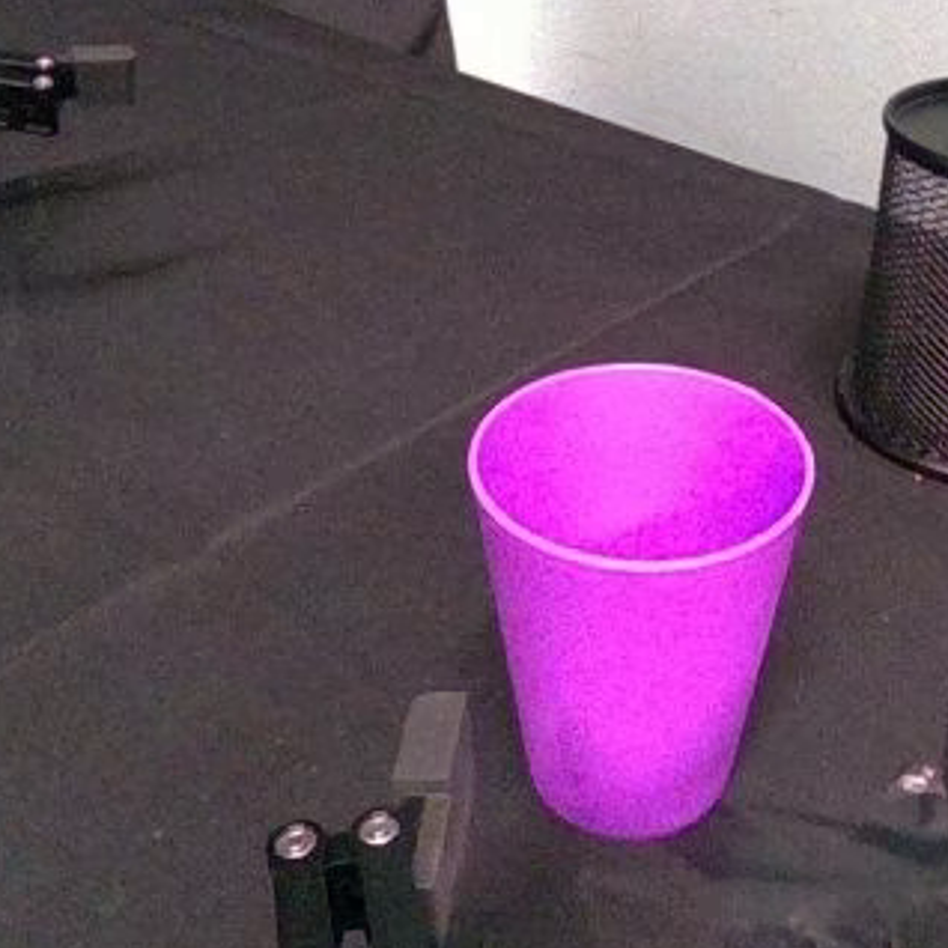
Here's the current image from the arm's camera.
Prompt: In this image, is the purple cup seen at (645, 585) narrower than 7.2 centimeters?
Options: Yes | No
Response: Yes

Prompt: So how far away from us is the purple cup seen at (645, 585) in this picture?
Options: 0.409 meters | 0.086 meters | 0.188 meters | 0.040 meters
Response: 0.188 meters

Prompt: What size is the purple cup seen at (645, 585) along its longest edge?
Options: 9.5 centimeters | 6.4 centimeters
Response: 9.5 centimeters

